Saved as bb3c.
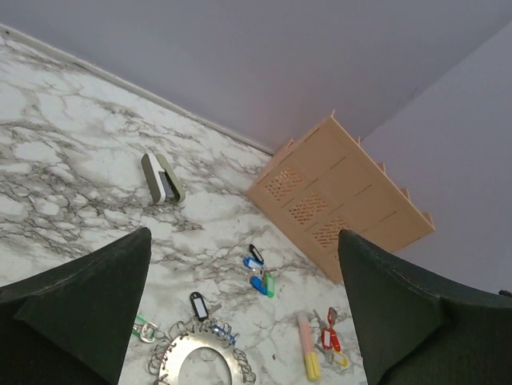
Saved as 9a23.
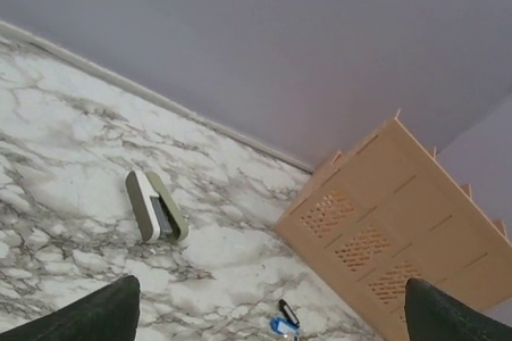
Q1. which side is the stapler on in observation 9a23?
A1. left

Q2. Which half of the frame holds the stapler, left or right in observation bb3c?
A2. left

